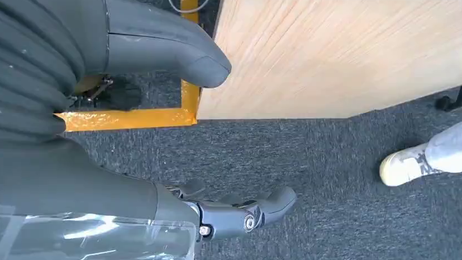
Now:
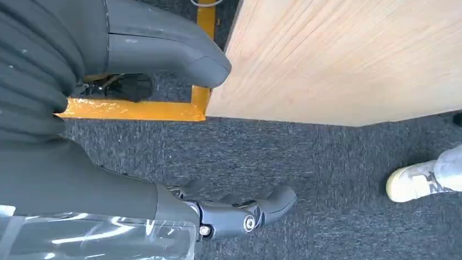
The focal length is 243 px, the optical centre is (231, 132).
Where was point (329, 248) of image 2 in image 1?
[330, 240]
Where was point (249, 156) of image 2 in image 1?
[244, 155]
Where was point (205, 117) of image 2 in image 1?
[197, 120]
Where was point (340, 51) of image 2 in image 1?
[321, 39]
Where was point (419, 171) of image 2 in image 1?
[409, 154]
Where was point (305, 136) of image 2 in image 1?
[296, 131]
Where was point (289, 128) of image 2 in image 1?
[280, 125]
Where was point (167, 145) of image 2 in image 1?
[161, 151]
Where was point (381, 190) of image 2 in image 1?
[374, 177]
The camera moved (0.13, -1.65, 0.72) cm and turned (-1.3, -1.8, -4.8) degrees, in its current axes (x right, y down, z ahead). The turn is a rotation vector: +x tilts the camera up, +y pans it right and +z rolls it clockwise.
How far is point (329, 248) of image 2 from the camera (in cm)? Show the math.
Match in image 1: (330, 240)
Lens distortion: small
Without the rotation = (330, 240) rotated by (1.3, 1.8, 4.8) degrees = (329, 243)
Shift in y = 243 − 248 = -5 px, too small to triangulate
Depth by eye ≈ 82.4 cm
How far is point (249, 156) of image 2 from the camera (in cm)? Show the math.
Match in image 1: (244, 155)
Lens distortion: small
Without the rotation = (244, 155) rotated by (1.3, 1.8, 4.8) degrees = (250, 151)
Shift in y = 151 − 156 = -5 px, too small to triangulate
Depth by eye ≈ 81.7 cm
